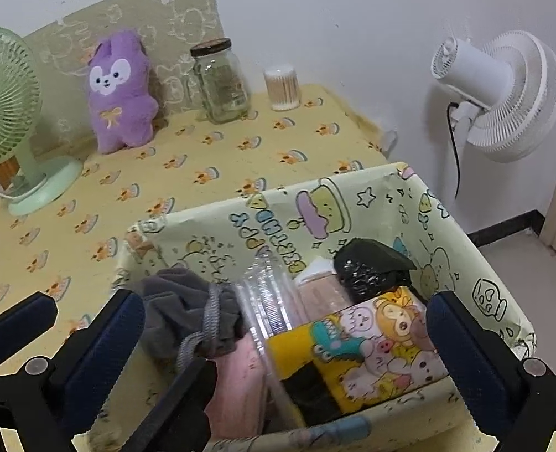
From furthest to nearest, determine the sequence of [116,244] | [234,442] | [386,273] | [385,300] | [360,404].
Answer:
[116,244], [386,273], [385,300], [360,404], [234,442]

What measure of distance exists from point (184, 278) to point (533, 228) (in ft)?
4.747

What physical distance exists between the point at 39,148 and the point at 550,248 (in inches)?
67.75

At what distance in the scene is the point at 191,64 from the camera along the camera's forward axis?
604 millimetres

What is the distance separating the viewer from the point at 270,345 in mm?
153

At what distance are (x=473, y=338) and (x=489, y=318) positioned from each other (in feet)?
0.247

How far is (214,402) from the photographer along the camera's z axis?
0.573ft

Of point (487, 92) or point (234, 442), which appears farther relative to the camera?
point (487, 92)

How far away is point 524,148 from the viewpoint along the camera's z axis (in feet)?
1.653

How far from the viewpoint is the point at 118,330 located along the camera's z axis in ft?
0.300

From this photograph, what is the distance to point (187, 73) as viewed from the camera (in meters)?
0.615

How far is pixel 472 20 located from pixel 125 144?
2.653 ft

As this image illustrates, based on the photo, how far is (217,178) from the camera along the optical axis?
1.422ft

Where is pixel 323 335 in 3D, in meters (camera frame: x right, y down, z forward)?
(0.020, 0.050, 0.150)

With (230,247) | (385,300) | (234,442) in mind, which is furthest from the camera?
(230,247)

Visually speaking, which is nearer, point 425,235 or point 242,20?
point 425,235

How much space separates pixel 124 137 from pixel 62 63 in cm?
23.7

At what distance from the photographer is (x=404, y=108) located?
729 millimetres

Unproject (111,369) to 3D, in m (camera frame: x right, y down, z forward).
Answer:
(-0.048, 0.042, 0.084)

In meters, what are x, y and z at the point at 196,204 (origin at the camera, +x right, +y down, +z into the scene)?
(-0.097, -0.025, 0.398)

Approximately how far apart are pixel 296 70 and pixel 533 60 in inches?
19.01

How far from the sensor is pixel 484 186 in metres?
0.938

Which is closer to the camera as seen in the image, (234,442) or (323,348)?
(234,442)
